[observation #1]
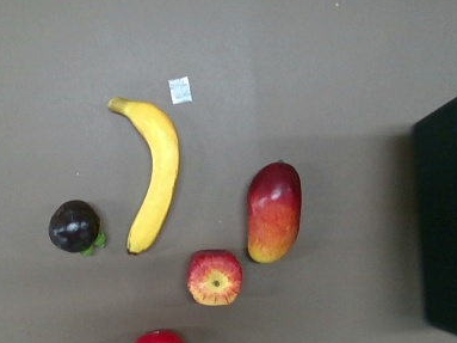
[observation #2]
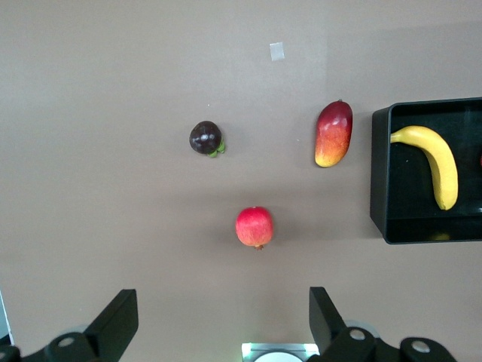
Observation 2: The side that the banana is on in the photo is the right.
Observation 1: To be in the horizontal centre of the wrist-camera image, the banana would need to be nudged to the right.
